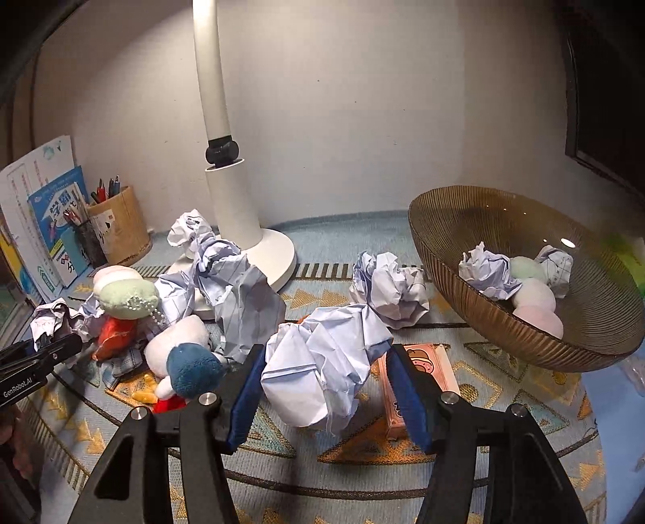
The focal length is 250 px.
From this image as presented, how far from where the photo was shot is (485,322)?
12.7 cm

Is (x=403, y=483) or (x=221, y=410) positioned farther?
(x=403, y=483)

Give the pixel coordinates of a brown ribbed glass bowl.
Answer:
[504,334]

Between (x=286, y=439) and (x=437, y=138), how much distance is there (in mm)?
343

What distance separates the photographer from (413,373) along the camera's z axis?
91 millimetres

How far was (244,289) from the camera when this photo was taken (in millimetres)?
155

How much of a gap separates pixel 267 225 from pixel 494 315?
0.314 m

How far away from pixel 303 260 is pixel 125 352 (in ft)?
0.706

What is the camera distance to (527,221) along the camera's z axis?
0.246 metres

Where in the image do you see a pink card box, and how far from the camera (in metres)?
(438, 367), 0.143 metres

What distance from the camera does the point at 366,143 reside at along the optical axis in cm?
26.6

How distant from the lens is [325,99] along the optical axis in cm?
23.5

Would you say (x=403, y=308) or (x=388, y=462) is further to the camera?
(x=403, y=308)

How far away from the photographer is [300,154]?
0.940ft

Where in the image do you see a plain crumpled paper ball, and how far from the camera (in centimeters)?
[323, 358], 9.8 centimeters

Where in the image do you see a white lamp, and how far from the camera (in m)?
[242,225], 0.281 m

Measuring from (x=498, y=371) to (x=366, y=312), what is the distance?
135 millimetres

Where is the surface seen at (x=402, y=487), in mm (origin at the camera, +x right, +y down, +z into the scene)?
(45, 116, 104)

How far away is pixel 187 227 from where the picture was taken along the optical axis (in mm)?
260

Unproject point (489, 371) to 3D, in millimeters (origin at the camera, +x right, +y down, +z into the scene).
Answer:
(129, 66, 155)

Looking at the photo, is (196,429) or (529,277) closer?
(196,429)
